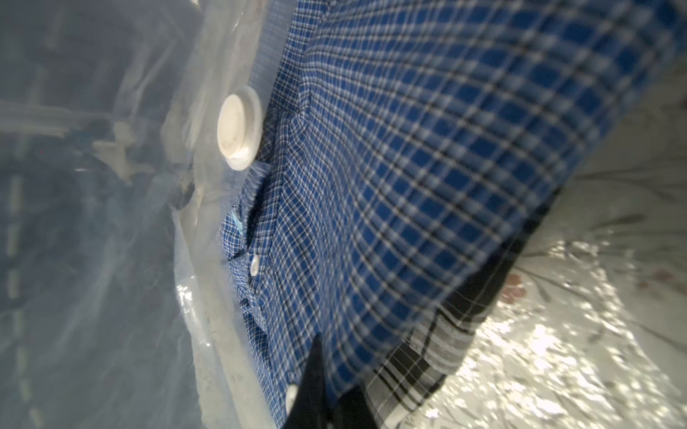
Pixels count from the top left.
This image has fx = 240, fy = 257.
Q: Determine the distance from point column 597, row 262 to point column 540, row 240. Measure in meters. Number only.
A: 0.019
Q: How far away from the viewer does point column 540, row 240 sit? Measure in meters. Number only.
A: 0.109
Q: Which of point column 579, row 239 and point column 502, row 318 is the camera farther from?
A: point column 502, row 318
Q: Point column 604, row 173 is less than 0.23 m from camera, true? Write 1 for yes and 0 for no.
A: 1
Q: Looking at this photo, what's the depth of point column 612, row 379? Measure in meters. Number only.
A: 0.096
